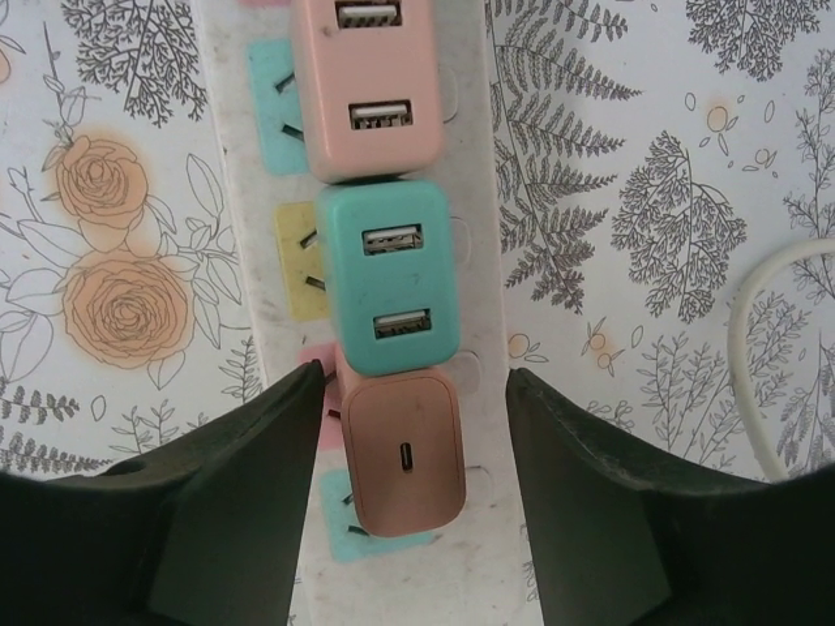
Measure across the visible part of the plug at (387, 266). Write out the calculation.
Physical size: about 3.9 cm
Edges: (379, 183), (398, 370)
Size in the image = sqrt((398 - 379)^2 + (370 - 183)^2) = 188 px
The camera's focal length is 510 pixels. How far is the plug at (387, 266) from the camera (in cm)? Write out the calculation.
Depth = focal length * physical size / size in the image = 510 * 3.9 / 188 = 10.6 cm
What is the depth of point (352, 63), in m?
0.10
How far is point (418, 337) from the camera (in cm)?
11.0
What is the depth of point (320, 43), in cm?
9.4
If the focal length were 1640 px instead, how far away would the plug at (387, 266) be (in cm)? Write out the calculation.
Depth = focal length * physical size / size in the image = 1640 * 3.9 / 188 = 34.0 cm
